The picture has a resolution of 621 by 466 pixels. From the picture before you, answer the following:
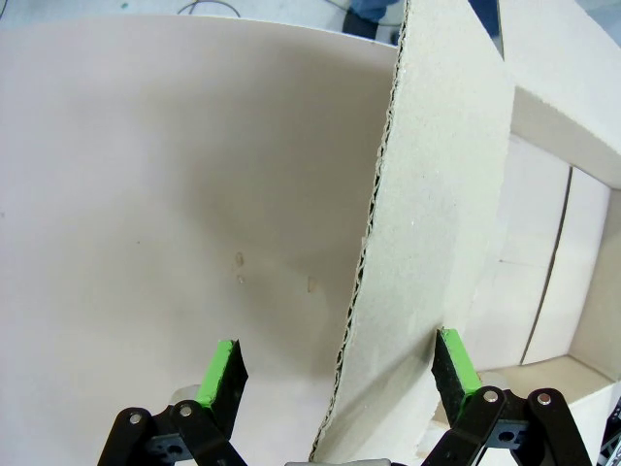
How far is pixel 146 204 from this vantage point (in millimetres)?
218

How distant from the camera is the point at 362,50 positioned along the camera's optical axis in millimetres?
236

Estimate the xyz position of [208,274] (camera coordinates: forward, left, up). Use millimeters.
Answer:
(240, 72, -25)

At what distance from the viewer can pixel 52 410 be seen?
22.4 cm

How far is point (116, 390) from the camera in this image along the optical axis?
237 mm

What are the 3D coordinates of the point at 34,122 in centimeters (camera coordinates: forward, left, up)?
(18.3, 19.3, 8.1)

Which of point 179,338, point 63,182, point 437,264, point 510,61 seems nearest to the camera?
point 437,264

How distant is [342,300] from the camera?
27.2 centimetres

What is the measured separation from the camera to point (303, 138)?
0.238m

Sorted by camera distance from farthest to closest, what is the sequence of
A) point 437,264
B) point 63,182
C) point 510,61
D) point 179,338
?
point 179,338
point 63,182
point 510,61
point 437,264

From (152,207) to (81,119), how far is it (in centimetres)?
8.1

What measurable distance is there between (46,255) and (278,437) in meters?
0.248

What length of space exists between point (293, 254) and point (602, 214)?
0.402m

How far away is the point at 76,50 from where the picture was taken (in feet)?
0.595

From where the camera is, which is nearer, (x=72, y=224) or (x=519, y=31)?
(x=519, y=31)

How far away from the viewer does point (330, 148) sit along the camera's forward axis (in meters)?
0.245

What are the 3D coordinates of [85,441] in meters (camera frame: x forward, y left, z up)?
(0.238, 0.206, -0.186)

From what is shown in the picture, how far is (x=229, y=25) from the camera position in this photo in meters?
0.208

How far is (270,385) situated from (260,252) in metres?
0.114

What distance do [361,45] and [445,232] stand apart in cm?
17.7

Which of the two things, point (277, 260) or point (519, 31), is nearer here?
point (519, 31)

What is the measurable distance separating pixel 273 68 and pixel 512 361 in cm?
38.2
